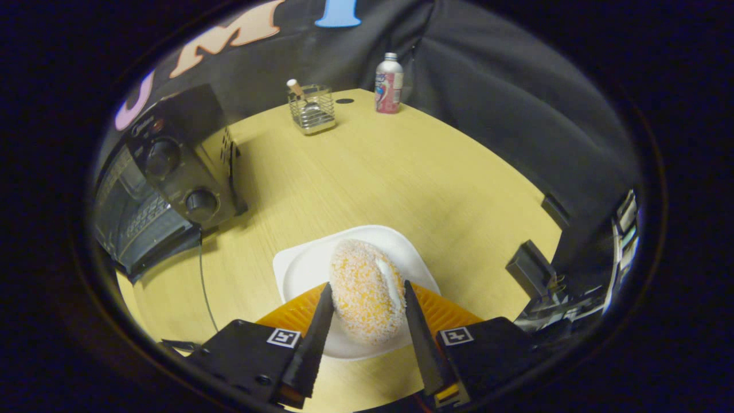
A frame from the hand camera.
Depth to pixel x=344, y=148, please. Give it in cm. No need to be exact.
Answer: Approximately 31 cm
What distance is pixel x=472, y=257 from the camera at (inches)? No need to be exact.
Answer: Approximately 8 in
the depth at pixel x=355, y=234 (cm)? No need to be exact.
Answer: Approximately 19 cm
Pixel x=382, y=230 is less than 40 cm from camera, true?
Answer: Yes
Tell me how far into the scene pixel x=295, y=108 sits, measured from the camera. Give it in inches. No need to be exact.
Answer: Approximately 12 in
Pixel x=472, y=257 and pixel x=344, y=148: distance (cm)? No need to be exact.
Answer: Approximately 28 cm
